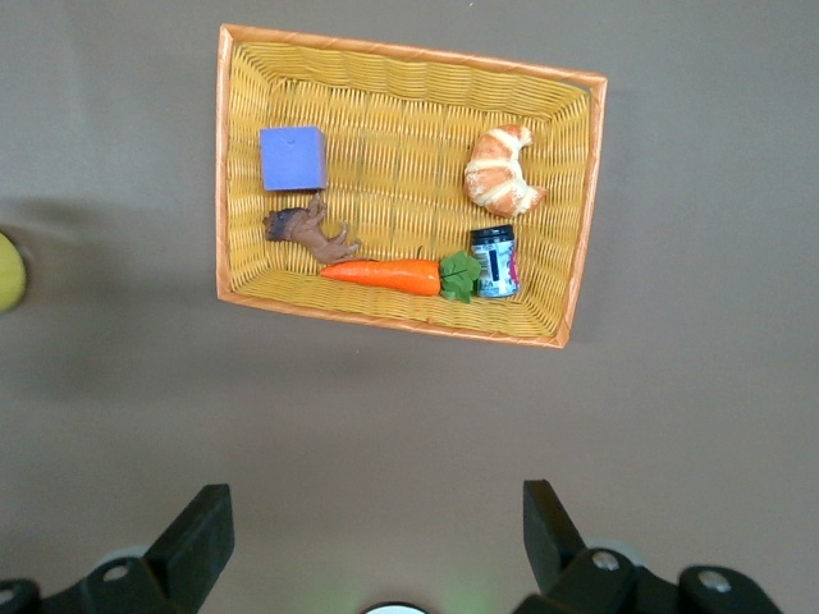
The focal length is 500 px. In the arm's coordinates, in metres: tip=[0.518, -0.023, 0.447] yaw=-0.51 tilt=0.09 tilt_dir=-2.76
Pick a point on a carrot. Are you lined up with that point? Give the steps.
Carrot: pixel (407, 275)
Going straight down, the gripper lands at: (420, 294)
Offset right in the picture ≈ -0.014 m
Offset up in the picture ≈ 0.022 m
Picture right, in the arm's axes = (cos(yaw), sin(yaw)) = (cos(-0.51), sin(-0.51)) = (0.873, -0.488)
Picture up, in the arm's axes = (-sin(yaw), cos(yaw)) = (0.488, 0.873)
Move = offset right × picture right + offset up × picture up = -0.014 × (0.873, -0.488) + 0.022 × (0.488, 0.873) = (-0.001, 0.026) m
Goal = tip + move = (0.518, -0.023) + (-0.001, 0.026) = (0.517, 0.003) m
Length of the move = √((-0.001)² + 0.026²) = 0.026 m
Lined up (within 0.02 m)? 0.026 ≥ 0.02, so no
